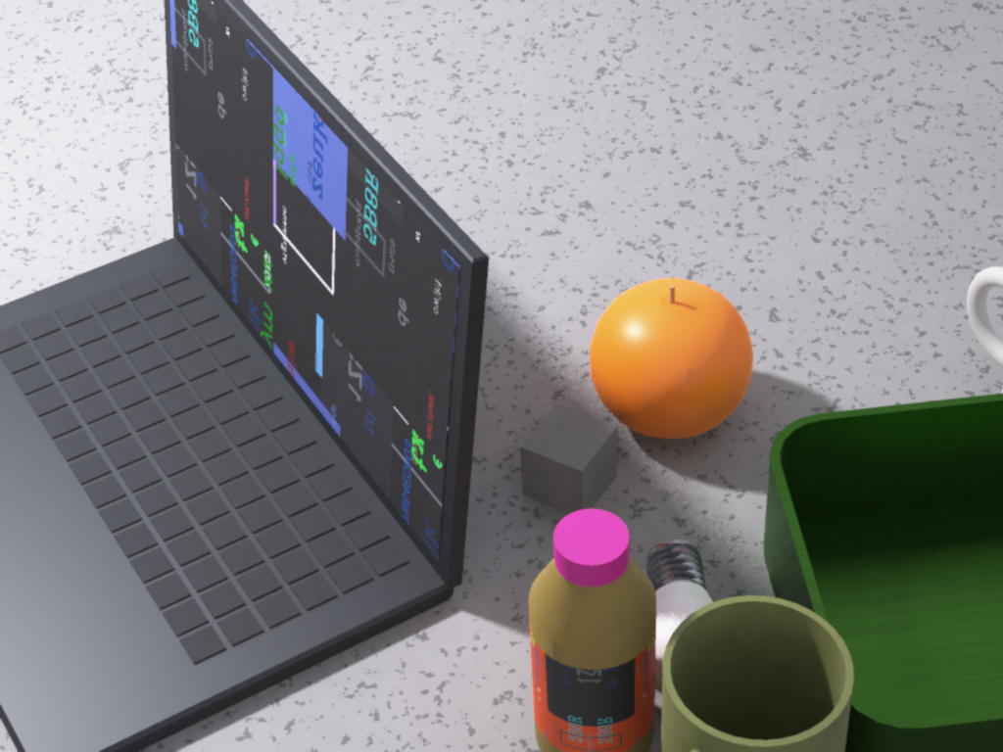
Need to know how much deeper the laptop located at (234, 414) is than the bottle located at (593, 640).
1) 8.5 inches
2) 4.5 inches
Answer:
1
whether the block located at (568, 460) is farther from the viewer than the spot at pixel (543, 582)
1) No
2) Yes
Answer:
2
distance camera the spot at pixel (992, 346)
1) 25.9 inches
2) 61.2 inches
3) 39.8 inches
Answer:
3
I want to know how far the spot at pixel (10, 425) is from the camera.
1) 40.1 inches
2) 20.3 inches
Answer:
1
Give the depth of the spot at pixel (710, 460) relative to the camera.
1) 39.2 inches
2) 24.5 inches
Answer:
1
